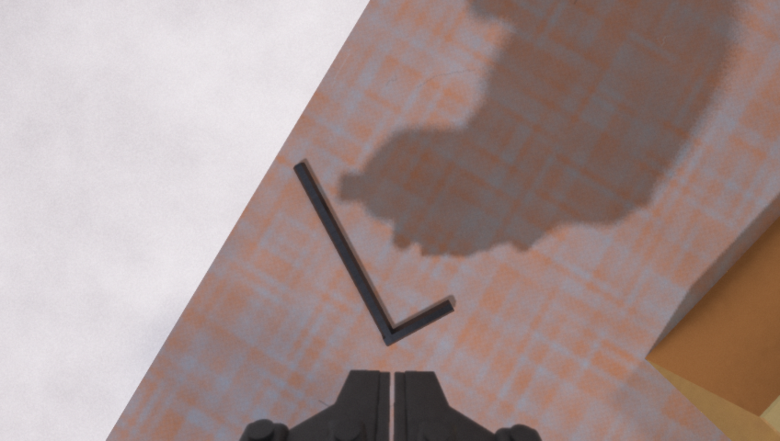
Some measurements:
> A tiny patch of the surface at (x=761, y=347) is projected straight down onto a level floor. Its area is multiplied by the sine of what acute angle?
0 deg
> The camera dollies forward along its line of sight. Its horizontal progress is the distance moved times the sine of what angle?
2 deg
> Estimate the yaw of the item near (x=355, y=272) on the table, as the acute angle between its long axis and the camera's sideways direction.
62 deg
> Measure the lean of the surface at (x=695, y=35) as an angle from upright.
90 deg
